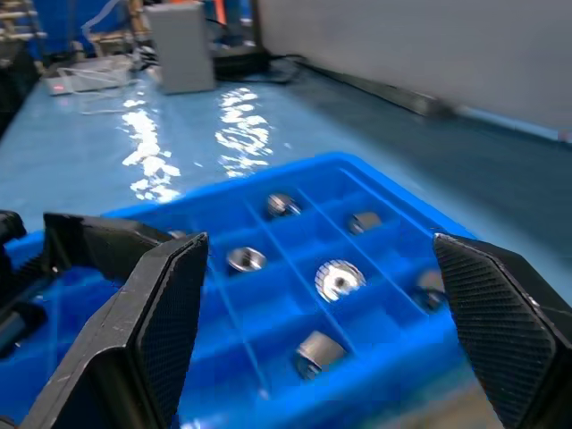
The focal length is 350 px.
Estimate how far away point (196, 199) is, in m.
0.319
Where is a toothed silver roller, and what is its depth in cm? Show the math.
Location: (338, 277)
Edges: (317, 288), (356, 268)
Span in the image = √((356 − 317)² + (288 − 268)²) = 44 px
Physical span ≈ 3.3 cm
Distance = focal length × physical span / span in the image = 350 × 3.3 / 44 = 26.2 cm
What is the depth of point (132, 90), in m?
0.869
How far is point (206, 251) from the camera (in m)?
0.102
